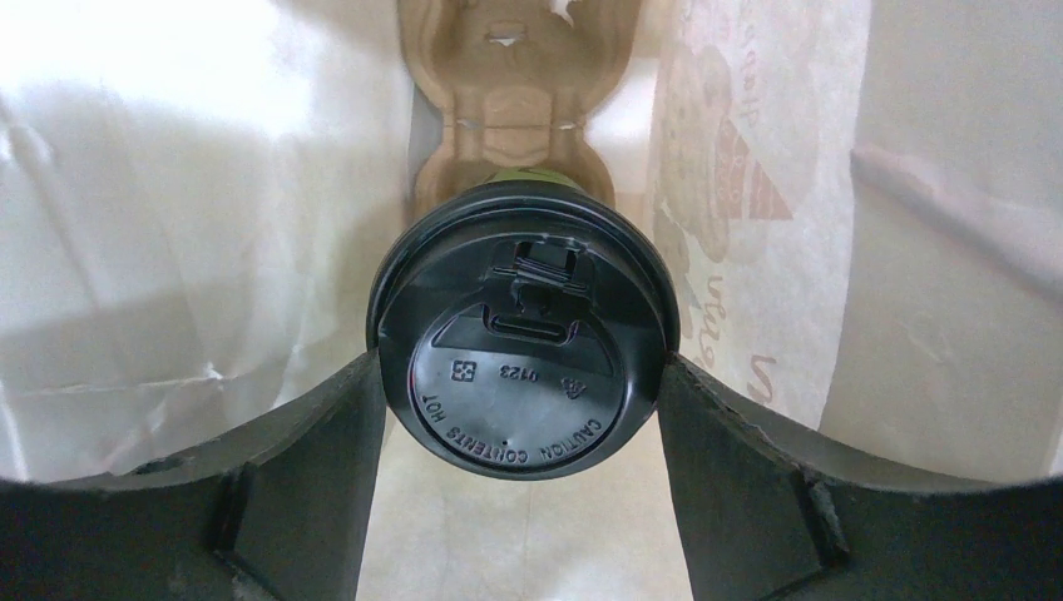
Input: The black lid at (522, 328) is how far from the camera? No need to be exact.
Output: I'd say 138 millimetres.
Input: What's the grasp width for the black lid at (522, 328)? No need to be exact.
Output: About 78 millimetres, judging by the image.
